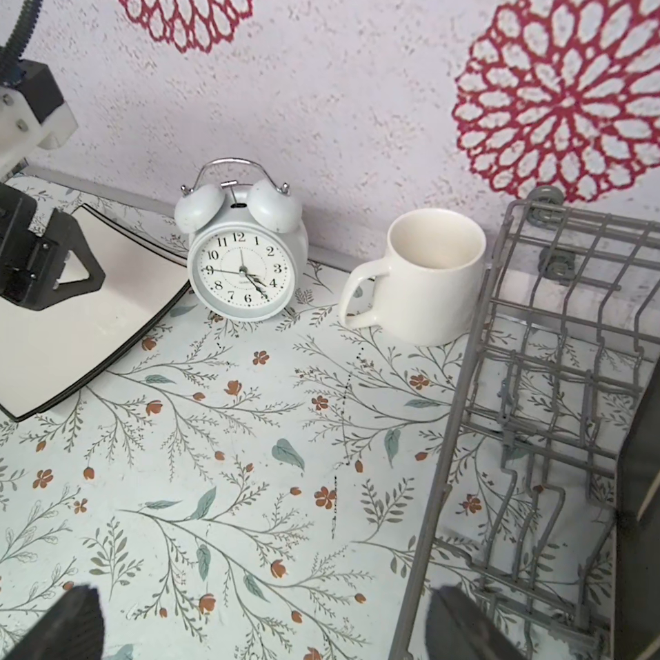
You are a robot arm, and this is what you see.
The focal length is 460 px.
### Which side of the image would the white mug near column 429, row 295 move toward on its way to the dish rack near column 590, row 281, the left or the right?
right

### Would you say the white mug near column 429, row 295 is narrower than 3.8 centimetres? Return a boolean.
false

